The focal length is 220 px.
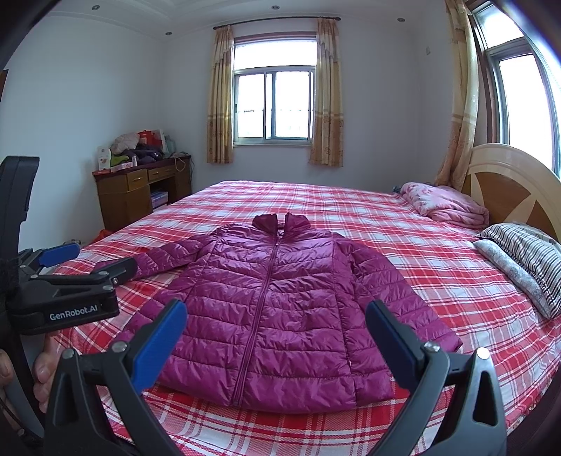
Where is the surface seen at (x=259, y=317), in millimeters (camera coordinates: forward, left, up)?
(348, 25, -131)

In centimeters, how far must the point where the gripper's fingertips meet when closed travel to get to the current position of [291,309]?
25.6

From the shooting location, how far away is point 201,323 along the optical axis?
1.081 feet

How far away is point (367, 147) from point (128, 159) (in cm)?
247.8

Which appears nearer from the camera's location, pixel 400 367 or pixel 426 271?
pixel 400 367

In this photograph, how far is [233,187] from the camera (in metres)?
1.449

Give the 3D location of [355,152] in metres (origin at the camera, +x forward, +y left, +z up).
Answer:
(2.078, -0.886, 0.944)

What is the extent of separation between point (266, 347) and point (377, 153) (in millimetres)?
2335

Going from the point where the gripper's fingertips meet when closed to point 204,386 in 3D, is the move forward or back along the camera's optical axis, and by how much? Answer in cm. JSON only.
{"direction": "forward", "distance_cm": 9.7}

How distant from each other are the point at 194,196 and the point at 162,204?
1253 mm

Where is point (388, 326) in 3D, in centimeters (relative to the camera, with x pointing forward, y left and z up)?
(8.8, -5.6, -4.2)

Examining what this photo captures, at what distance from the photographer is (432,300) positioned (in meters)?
0.372

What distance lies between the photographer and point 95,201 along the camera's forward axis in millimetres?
1649

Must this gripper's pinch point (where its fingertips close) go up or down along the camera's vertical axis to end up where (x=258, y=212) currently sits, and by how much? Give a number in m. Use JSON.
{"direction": "up", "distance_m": 0.157}

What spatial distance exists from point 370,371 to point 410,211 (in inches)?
41.65

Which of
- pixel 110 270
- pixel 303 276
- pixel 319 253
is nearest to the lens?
pixel 110 270

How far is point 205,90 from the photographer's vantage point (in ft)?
6.934

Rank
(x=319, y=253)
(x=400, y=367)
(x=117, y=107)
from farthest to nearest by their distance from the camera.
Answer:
1. (x=117, y=107)
2. (x=319, y=253)
3. (x=400, y=367)

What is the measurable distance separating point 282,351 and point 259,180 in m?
2.351

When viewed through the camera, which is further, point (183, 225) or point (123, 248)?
point (183, 225)

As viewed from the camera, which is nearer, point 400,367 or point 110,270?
point 400,367

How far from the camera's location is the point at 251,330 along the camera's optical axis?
322mm

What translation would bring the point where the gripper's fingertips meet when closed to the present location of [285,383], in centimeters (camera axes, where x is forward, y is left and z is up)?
(11.2, -1.4, -15.4)

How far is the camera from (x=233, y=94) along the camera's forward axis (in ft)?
7.012

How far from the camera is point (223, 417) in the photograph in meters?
0.205

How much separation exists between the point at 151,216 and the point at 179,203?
21.5cm

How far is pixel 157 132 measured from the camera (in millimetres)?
2140
